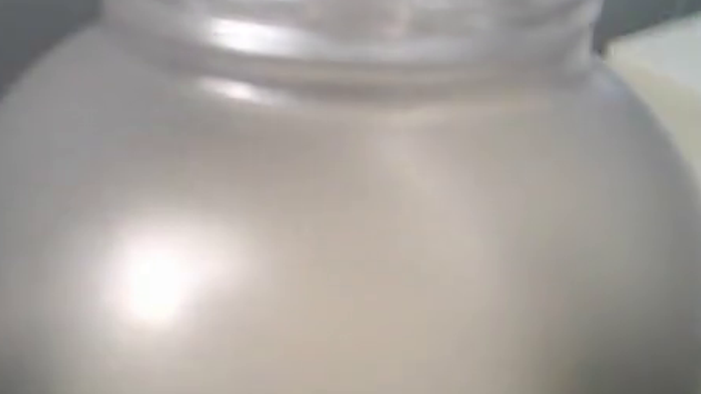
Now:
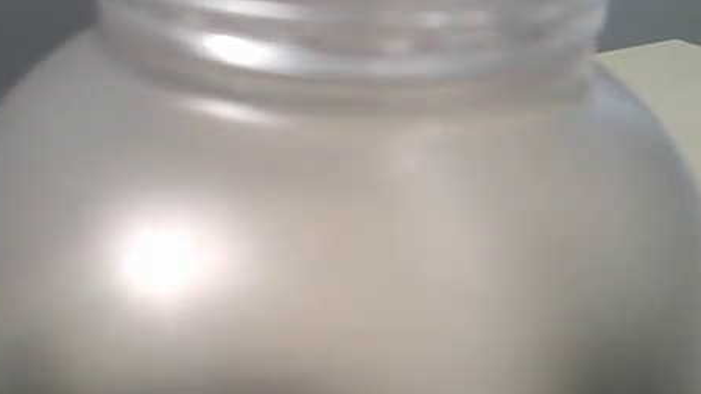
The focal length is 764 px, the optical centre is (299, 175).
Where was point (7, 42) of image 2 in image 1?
out of view
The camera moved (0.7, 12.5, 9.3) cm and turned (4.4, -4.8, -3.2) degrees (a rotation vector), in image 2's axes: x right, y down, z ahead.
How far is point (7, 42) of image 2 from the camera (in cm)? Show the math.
Match in image 1: out of view, so can't triangulate
Depth ≈ 74.5 cm
